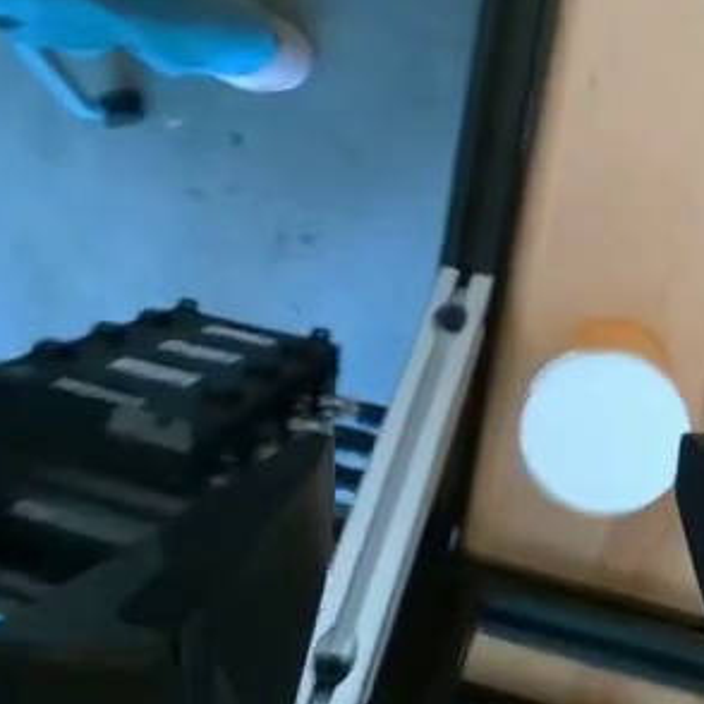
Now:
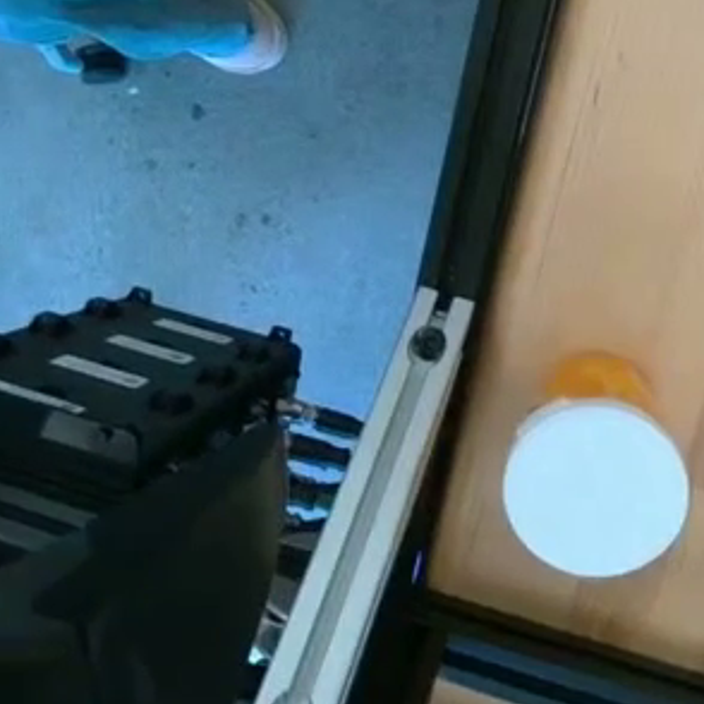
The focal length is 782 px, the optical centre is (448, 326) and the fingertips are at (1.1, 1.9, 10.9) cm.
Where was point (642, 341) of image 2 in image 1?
[651, 302]
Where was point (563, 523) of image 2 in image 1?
[578, 463]
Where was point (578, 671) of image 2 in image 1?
[609, 622]
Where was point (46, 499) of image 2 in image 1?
[112, 482]
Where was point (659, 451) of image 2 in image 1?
[669, 396]
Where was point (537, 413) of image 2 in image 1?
[553, 361]
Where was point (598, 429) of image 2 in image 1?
[611, 375]
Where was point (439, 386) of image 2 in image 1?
[462, 356]
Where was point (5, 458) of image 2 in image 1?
[75, 450]
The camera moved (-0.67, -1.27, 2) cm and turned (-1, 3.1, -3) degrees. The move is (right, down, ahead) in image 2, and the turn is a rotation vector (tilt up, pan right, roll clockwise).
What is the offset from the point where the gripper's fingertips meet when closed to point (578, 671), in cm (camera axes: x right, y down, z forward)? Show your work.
Same point in image 1: (609, 622)
Lens distortion: small
Without the rotation = (609, 622) rotated by (1, -3.1, 3) degrees = (549, 611)
Disparity in y = 611 - 671 = -60 px
Pixels from centre = 611 - 326 = 285 px
Depth = (focal length * move down - pixels from centre * move ahead) / disparity = (782 * (-1.27) - 285 * 2) / (-60) = (-993.14 - 570) / (-60) = -1563.14 / (-60) = 26.1 cm
Right of the camera: about 4.4 cm
Down from the camera: about 11.6 cm
Offset = (right, down, depth) - fingertips = (4.4, 11.6, 26.1) - (1.1, 1.9, 10.9) = (3.3, 9.7, 15.2) cm
Between the fingers? no
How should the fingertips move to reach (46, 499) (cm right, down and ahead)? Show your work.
Same point in image 1: (112, 482)
Lens distortion: small
Without the rotation = (112, 482) rotated by (1, -3.1, 3) degrees = (54, 452)
Disparity in y = 452 - 499 = -47 px
Pixels from centre = 452 - 326 = 126 px
Depth = (focal length * move down - pixels from centre * move ahead) / disparity = (782 * (-1.27) - 126 * 2) / (-47) = (-993.14 - 252) / (-47) = -1245.14 / (-47) = 26.5 cm
Right of the camera = (x - centre x) * depth / focal length = (46 - 448) * 26.5 / 782 = -13.6 cm
Down from the camera = (y - centre y) * depth / focal length = (499 - 326) * 26.5 / 782 = 5.9 cm
Offset = (right, down, depth) - fingertips = (-13.6, 5.9, 26.5) - (1.1, 1.9, 10.9) = (-14.7, 4.0, 15.6) cm
Between the fingers? no
